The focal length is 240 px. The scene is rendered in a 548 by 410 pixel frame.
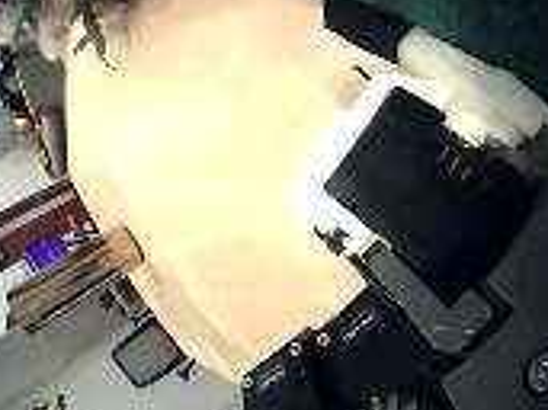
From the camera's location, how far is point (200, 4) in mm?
128

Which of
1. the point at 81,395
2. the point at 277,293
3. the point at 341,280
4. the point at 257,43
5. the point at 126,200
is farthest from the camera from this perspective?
the point at 81,395

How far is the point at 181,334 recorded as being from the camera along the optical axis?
59.1 cm

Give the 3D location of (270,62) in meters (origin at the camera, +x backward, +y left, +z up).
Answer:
(-0.129, -0.001, 0.083)

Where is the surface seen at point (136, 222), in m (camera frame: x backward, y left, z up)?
(-0.380, 0.240, -0.033)

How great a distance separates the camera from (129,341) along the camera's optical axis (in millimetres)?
1651

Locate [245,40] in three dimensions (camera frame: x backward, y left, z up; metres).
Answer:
(-0.129, 0.014, 0.100)

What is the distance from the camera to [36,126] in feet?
6.88

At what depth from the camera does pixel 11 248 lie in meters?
2.35

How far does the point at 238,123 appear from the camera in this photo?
162 mm

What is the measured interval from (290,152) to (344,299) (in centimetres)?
12.0

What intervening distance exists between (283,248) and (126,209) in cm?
33.3

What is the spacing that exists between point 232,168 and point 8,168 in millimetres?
4803

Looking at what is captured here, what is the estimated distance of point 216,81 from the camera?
0.509ft

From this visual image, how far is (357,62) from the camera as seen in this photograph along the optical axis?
106 mm

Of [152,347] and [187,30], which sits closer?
[187,30]

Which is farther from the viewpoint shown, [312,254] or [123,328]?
[123,328]

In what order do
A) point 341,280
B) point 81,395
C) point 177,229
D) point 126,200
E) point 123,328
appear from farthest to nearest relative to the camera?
1. point 123,328
2. point 81,395
3. point 126,200
4. point 177,229
5. point 341,280

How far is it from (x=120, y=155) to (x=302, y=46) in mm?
304

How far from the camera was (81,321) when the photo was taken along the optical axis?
1757mm

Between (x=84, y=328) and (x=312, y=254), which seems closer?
(x=312, y=254)

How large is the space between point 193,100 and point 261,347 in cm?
32.0

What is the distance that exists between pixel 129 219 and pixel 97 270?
11.8 centimetres
